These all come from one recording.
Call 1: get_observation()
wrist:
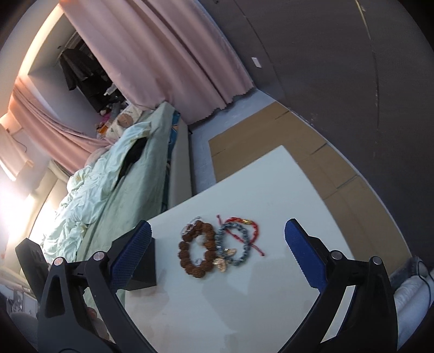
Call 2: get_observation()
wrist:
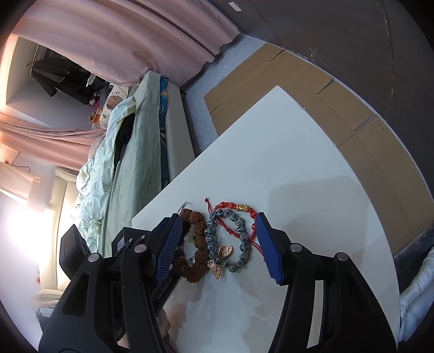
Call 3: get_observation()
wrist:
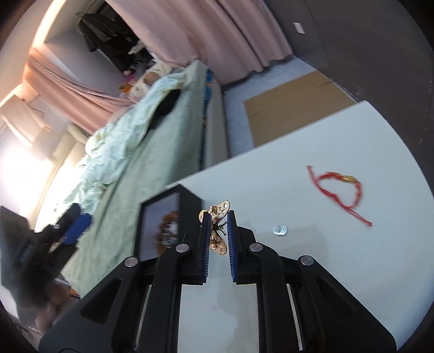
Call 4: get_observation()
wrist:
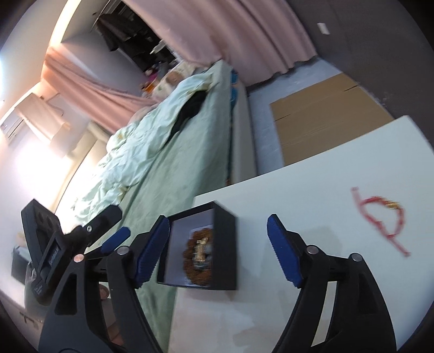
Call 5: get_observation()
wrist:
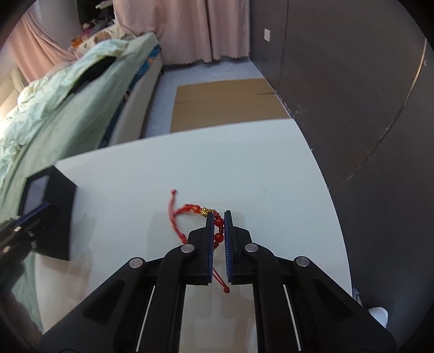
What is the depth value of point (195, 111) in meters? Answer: 0.960 m
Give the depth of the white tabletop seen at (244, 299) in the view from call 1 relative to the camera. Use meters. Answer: 0.178 m
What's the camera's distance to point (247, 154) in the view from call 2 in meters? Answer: 0.199 m
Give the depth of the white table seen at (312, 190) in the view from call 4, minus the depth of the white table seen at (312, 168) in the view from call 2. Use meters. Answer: 0.062 m
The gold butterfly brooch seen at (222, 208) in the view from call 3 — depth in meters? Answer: 0.129 m
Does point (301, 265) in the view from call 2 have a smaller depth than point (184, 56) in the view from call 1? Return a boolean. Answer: True
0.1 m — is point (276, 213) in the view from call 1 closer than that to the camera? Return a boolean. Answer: False
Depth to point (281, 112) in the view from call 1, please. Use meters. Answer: 1.133 m
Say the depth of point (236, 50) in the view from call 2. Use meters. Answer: 1.173 m
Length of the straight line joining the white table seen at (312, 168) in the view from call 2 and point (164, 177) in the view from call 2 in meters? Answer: 0.598 m
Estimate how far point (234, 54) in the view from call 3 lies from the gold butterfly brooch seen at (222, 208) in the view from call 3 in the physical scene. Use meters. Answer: 1.571 m
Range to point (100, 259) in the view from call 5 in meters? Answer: 0.137 m
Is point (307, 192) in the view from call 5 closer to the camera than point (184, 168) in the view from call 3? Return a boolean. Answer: True
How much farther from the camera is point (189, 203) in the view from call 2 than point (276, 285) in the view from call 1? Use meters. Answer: 0.083 m
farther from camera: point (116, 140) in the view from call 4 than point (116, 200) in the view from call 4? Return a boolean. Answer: True
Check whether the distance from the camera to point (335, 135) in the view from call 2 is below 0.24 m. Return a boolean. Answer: False
